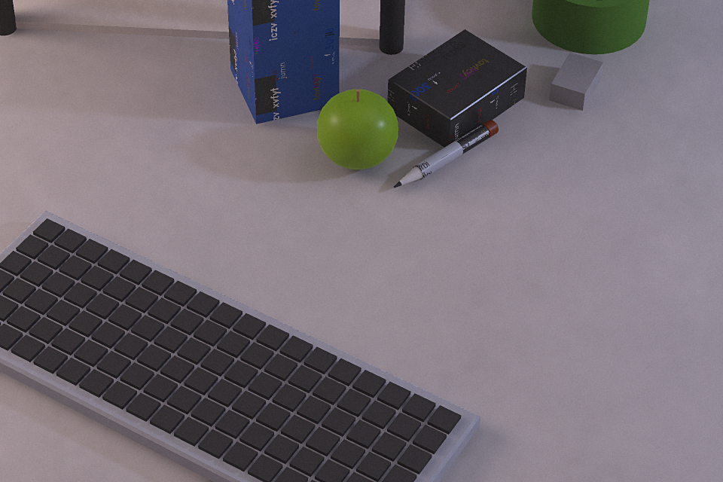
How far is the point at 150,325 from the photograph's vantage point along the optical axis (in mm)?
1263

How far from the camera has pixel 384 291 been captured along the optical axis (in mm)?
1312

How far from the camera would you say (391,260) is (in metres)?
1.332

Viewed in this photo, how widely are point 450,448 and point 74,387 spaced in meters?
0.250

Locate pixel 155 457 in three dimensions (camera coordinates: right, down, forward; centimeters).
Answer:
(-13.3, 14.0, 120.6)

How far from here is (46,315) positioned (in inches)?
50.11

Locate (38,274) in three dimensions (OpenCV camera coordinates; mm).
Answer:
(-224, 23, 1295)

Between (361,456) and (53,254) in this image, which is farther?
(53,254)

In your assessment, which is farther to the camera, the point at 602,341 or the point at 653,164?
the point at 653,164

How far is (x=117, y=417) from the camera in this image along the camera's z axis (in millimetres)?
1211

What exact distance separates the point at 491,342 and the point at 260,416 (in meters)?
0.175

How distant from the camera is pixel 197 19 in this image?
1509 mm

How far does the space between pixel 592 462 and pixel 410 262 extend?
21.1 centimetres

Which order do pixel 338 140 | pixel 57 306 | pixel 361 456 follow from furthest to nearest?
pixel 338 140 > pixel 57 306 > pixel 361 456

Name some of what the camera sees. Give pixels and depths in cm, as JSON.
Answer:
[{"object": "box", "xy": [456, 88], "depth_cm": 141.5}, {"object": "keyboard", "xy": [208, 371], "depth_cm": 124.0}]

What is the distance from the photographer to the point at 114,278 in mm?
1294

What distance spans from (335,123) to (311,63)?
2.67 inches

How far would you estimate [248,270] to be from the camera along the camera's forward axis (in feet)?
4.343
